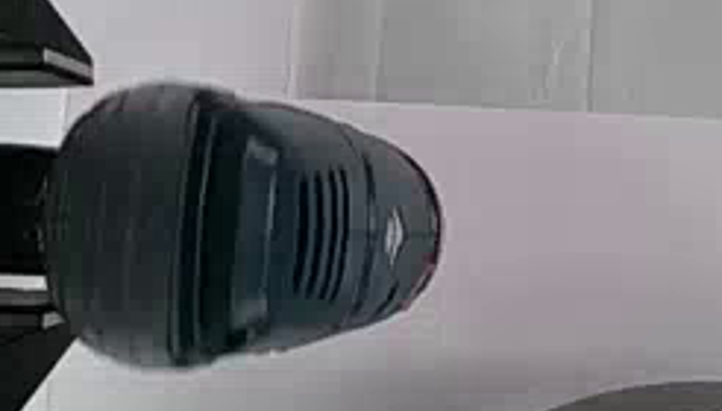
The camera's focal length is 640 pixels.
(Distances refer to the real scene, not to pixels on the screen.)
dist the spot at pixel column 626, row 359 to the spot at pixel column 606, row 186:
3 in
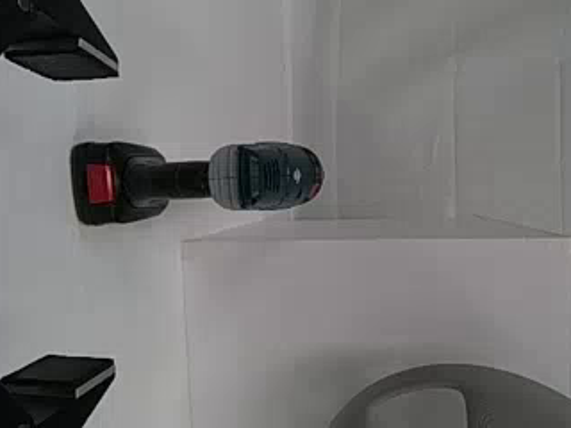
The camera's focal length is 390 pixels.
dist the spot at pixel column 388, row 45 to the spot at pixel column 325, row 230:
25 in
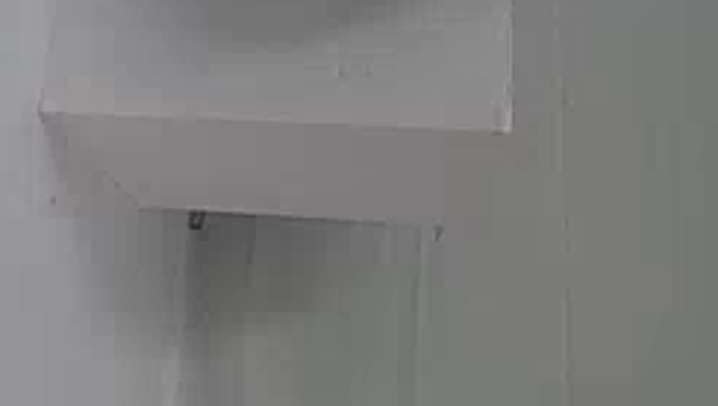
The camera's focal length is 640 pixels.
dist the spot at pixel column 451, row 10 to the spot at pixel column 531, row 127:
24 in
